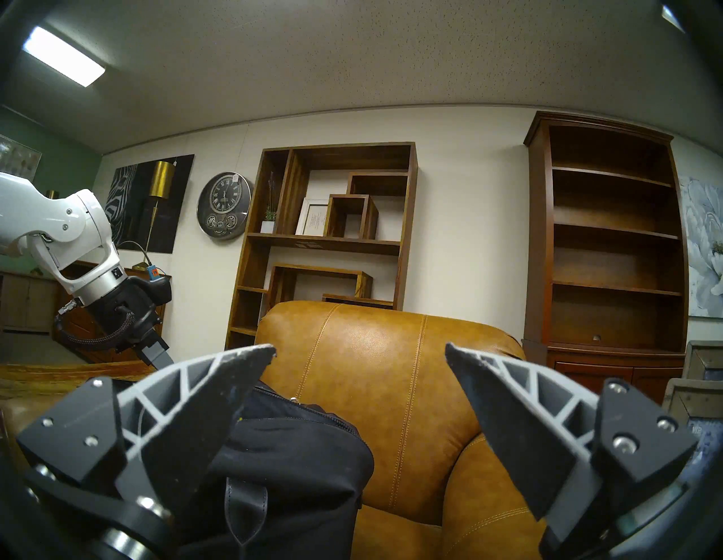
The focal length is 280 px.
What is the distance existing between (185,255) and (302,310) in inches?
81.11

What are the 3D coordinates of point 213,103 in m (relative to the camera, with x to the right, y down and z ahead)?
(-1.289, -1.515, 2.225)

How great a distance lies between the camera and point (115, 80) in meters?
1.804

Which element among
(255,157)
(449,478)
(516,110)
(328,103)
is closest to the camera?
(449,478)

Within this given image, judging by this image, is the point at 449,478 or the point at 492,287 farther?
the point at 492,287

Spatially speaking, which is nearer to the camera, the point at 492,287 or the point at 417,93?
the point at 492,287

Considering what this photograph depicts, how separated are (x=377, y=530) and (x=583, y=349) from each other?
1.247 m

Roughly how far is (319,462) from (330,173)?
2.109 metres

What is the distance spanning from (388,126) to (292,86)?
31.54 inches

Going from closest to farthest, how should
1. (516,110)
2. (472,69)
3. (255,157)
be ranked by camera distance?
(472,69)
(516,110)
(255,157)

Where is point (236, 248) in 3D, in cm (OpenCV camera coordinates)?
(-100.8, -20.9, 223.5)

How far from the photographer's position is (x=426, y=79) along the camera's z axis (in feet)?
5.726

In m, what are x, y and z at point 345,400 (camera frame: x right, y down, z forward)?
(-0.030, 0.314, 0.665)

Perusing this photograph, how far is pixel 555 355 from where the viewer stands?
1.161 metres

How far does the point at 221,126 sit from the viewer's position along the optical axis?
8.355 ft

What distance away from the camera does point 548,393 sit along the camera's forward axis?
69mm

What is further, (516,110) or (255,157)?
(255,157)

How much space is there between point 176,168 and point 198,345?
1820mm

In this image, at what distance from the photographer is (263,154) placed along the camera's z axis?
6.474ft

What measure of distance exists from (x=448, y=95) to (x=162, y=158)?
2943 mm

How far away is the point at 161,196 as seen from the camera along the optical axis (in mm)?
2286

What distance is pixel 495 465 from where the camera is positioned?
46.4 centimetres

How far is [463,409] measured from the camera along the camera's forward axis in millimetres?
622
